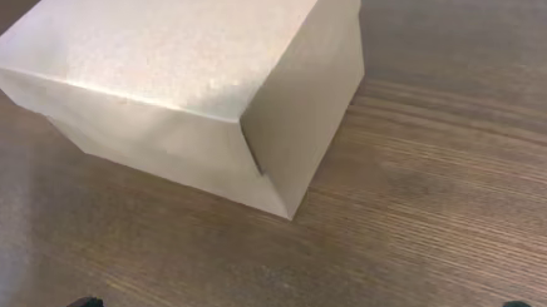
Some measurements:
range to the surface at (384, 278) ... 22 cm
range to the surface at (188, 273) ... 25 cm
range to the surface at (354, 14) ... 26 cm
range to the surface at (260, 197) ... 25 cm
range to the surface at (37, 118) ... 39 cm
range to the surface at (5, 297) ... 28 cm
